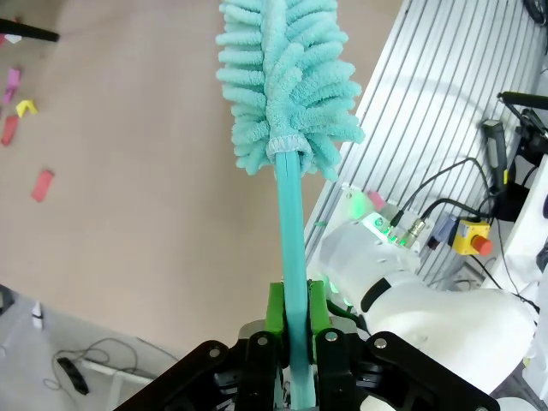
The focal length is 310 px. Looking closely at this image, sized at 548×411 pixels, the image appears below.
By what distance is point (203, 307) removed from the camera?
443 millimetres

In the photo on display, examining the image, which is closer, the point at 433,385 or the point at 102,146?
the point at 433,385

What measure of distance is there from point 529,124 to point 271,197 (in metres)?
0.583

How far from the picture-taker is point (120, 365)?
61.10 inches

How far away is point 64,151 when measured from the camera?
32.8 centimetres

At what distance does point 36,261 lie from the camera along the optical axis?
370mm

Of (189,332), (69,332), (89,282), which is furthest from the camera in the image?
(69,332)

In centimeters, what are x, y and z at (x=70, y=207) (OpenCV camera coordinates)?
(-27.6, -0.5, 35.4)

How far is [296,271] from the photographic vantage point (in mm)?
124

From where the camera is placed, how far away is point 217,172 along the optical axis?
14.75 inches

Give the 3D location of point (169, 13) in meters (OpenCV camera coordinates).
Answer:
(-0.125, -0.229, 0.294)

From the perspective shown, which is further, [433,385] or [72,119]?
[72,119]

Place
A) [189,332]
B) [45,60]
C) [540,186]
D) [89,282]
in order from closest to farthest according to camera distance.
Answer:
[45,60], [89,282], [189,332], [540,186]

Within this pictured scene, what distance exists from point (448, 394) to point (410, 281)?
359 millimetres

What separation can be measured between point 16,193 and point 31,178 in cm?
3.9

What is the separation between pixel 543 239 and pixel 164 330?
853 millimetres

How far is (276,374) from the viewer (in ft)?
0.290

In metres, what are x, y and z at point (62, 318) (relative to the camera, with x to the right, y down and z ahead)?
(-1.219, 0.608, 1.397)

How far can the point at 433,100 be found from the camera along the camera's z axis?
0.518 meters

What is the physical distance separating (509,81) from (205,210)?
695 mm

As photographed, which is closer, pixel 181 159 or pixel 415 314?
pixel 415 314

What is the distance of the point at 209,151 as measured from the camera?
364mm

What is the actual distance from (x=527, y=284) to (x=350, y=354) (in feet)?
2.206
